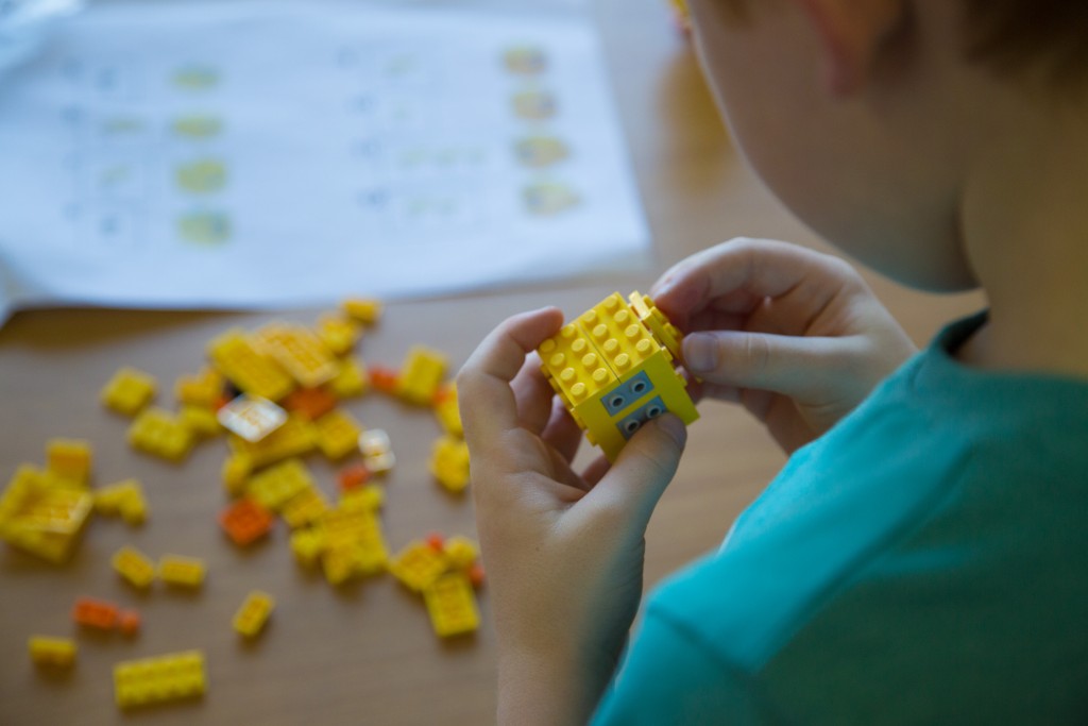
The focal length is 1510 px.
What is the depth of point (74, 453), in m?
0.573
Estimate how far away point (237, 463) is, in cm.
57.3
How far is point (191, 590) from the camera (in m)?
0.548
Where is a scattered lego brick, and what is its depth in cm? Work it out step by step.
Pixel: (159, 679)
Opposite edges: (115, 688), (204, 671)
Size in the image = √((204 − 115)² + (688 − 671)²) = 91 px
Real size ≈ 3.1 cm
Distance = focal length × real size / size in the image = 1510 × 3.1 / 91 = 51.4 cm
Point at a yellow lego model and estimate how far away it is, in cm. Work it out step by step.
Pixel: (618, 370)
Opposite edges: (598, 305), (633, 434)
Size in the image = √((633 − 598)² + (434 − 305)²) = 134 px
Real size ≈ 4.2 cm
Distance = focal length × real size / size in the image = 1510 × 4.2 / 134 = 47.3 cm
